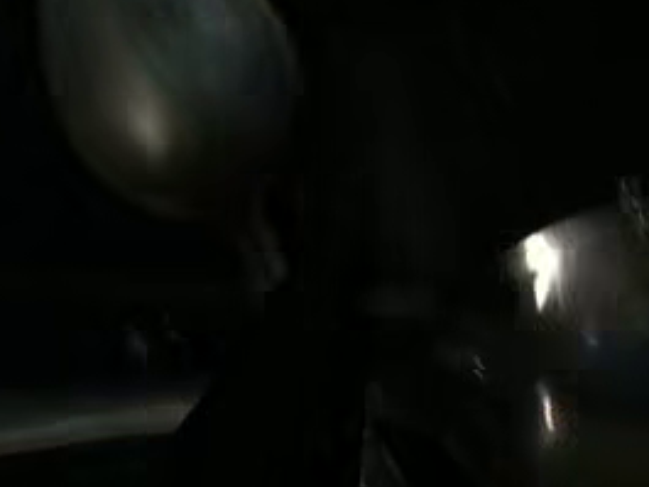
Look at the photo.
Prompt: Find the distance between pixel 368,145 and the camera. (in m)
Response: 0.164 m or so.

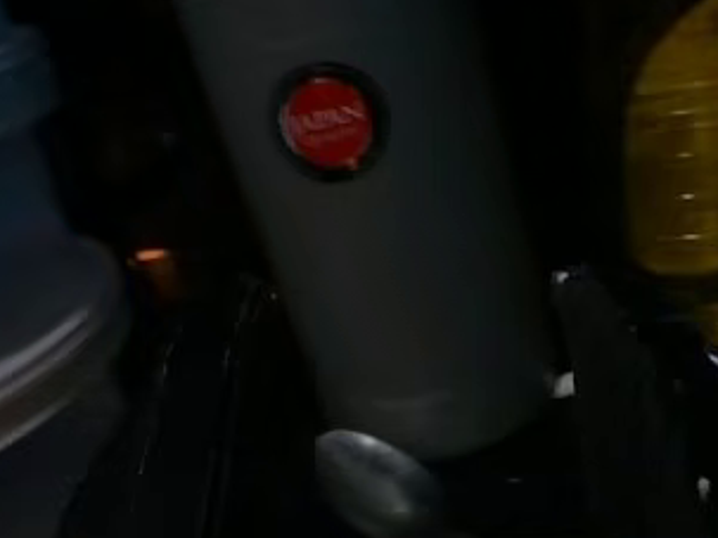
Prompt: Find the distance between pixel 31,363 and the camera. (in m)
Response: 0.336 m or so.

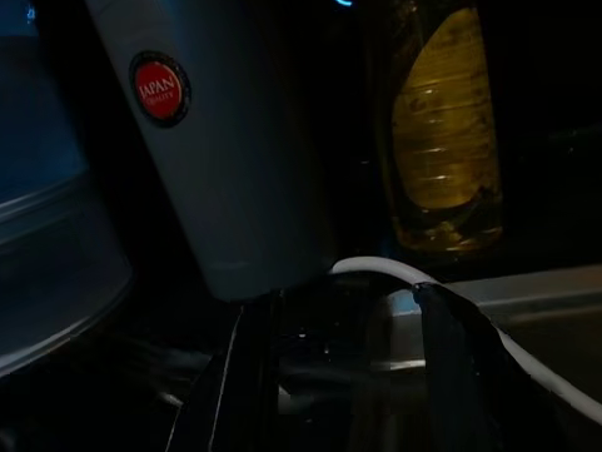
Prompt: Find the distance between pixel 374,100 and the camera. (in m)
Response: 0.362 m or so.

